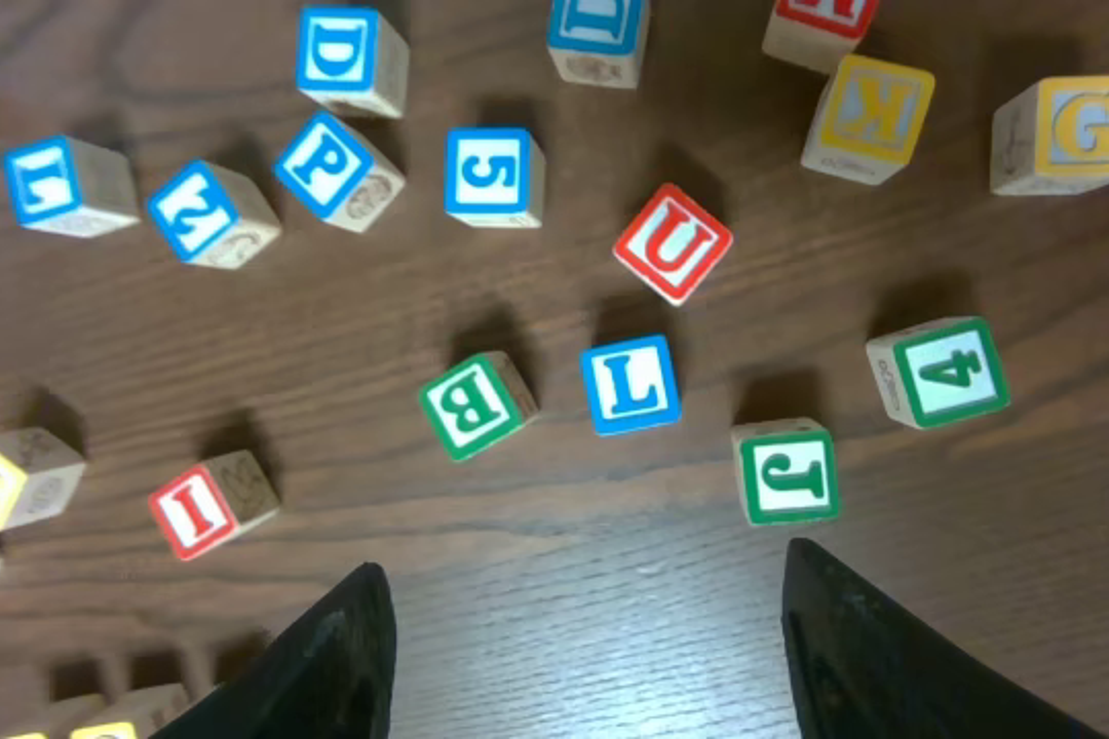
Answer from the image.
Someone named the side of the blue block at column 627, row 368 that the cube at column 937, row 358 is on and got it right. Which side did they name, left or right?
right

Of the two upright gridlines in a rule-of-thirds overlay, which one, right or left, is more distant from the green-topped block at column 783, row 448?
left

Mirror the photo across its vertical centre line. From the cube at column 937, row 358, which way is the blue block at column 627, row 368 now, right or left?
right

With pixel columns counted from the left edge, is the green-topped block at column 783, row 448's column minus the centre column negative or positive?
positive

